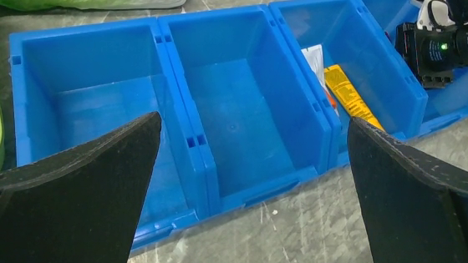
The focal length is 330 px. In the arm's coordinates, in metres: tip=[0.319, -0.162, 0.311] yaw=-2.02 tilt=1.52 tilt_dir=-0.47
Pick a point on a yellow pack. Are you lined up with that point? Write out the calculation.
Yellow pack: pixel (337, 81)
Where the gripper would land if it went straight down: (196, 243)
Error right in the image ≈ 0.196 m
Error up in the image ≈ 0.256 m
Image right, in the arm's axes = (cos(yaw), sin(yaw)) = (cos(-2.02), sin(-2.02)) = (-0.434, -0.901)
Image up, in the arm's axes = (-sin(yaw), cos(yaw)) = (0.901, -0.434)
Move = error right × image right + error up × image up = 0.196 × (-0.434, -0.901) + 0.256 × (0.901, -0.434) = (0.146, -0.288) m
Target = tip + move = (0.319, -0.162) + (0.146, -0.288) = (0.465, -0.450) m
Distance to move = √(0.146² + (-0.288)²) = 0.323 m
Lined up (within 0.02 m)? 0.323 ≥ 0.02, so no
